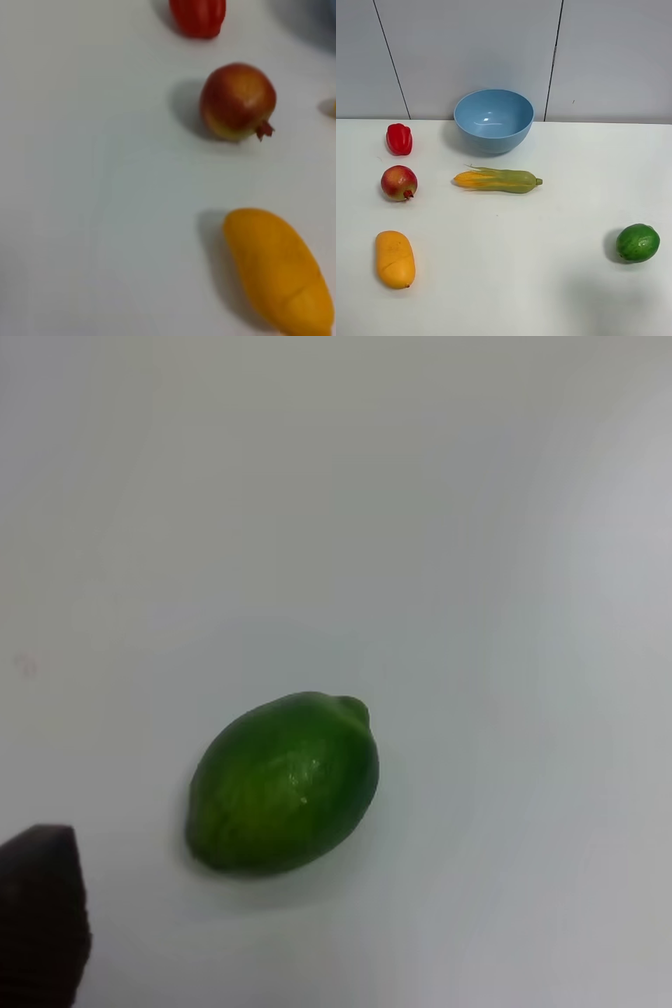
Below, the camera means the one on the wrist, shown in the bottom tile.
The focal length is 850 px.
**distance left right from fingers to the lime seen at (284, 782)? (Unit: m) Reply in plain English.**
To be in line with the lime seen at (284, 782), the fingertips should slide 0.051 m left.

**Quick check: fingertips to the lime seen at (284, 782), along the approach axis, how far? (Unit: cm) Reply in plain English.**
The forward offset of the lime seen at (284, 782) from the gripper's fingertips along the gripper's axis is 19.5 cm.

